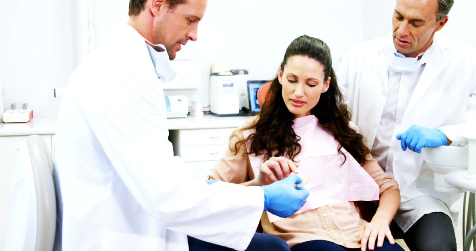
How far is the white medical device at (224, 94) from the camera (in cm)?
318.8
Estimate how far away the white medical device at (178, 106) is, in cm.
308.8
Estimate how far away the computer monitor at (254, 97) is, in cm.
328.9
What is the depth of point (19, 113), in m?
2.80
